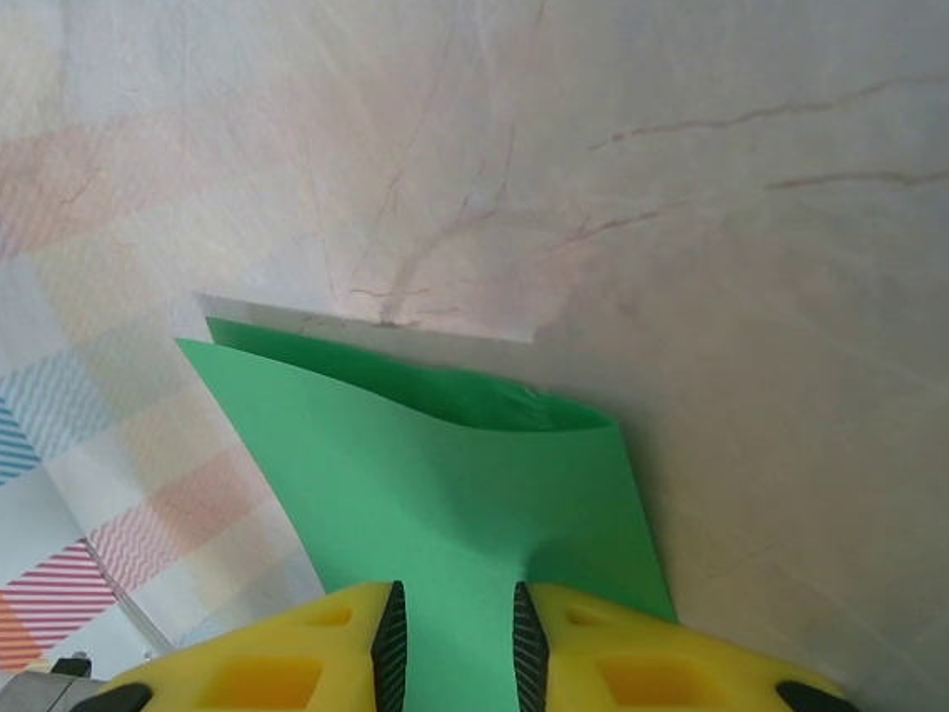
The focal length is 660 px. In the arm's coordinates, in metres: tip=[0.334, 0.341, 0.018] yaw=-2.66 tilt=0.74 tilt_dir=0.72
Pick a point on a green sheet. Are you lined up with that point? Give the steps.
Green sheet: pixel (459, 482)
Spot straight below the gripper: (493, 582)
Gap right in the picture ≈ -0.006 m
Gap up in the picture ≈ 0.019 m
Picture right, in the arm's axes = (cos(yaw), sin(yaw)) = (cos(-2.66), sin(-2.66)) = (-0.886, -0.463)
Picture up, in the arm's axes = (-sin(yaw), cos(yaw)) = (0.463, -0.886)
Move = gap right × picture right + gap up × picture up = -0.006 × (-0.886, -0.463) + 0.019 × (0.463, -0.886) = (0.014, -0.014) m
Target = tip + move = (0.334, 0.341) + (0.014, -0.014) = (0.348, 0.327) m
Length of the move = √(0.014² + (-0.014)²) = 0.01980 m
Lined up (within 0.02 m)? 0.01980 < 0.02, so yes
